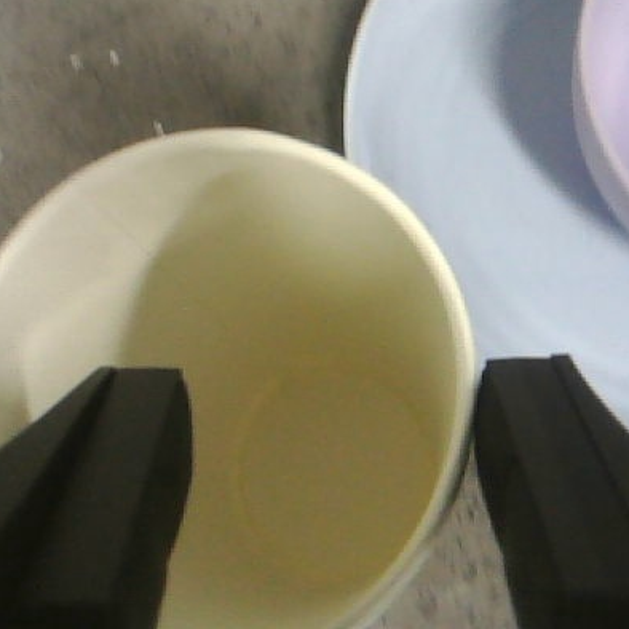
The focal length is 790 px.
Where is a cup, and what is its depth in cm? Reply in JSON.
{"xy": [237, 257], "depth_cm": 15.5}
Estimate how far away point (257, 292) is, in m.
0.164
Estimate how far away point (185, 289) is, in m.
0.158
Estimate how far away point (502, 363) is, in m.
0.111
